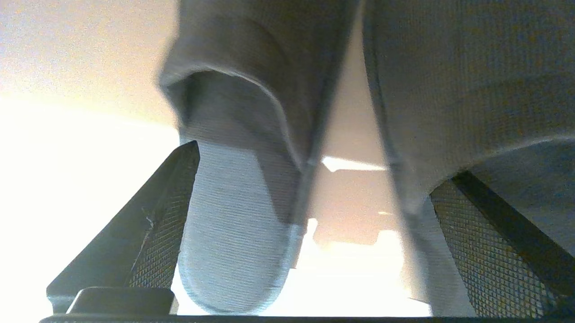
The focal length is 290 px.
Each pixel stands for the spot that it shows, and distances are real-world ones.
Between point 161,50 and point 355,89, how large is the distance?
12.3 cm

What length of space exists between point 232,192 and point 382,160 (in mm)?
82

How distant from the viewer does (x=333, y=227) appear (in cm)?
16.7

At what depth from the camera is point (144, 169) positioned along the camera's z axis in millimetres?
189

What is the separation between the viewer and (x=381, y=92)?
0.453 ft

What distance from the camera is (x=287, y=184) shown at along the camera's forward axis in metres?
0.154

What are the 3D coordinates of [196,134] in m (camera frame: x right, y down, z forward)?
(-0.051, -0.015, 0.158)

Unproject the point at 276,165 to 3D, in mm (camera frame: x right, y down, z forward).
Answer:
(-7, 1, 153)

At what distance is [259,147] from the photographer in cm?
15.3

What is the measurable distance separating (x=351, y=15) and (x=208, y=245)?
0.137 meters

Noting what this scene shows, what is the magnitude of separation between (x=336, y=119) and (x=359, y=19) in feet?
0.162

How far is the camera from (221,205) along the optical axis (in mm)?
156

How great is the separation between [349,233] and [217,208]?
7.5cm

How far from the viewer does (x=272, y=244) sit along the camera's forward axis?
15.6cm

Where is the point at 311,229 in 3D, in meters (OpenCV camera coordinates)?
(0.013, 0.039, 0.168)

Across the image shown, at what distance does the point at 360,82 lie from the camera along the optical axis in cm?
15.2

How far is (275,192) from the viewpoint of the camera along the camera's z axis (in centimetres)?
15.4
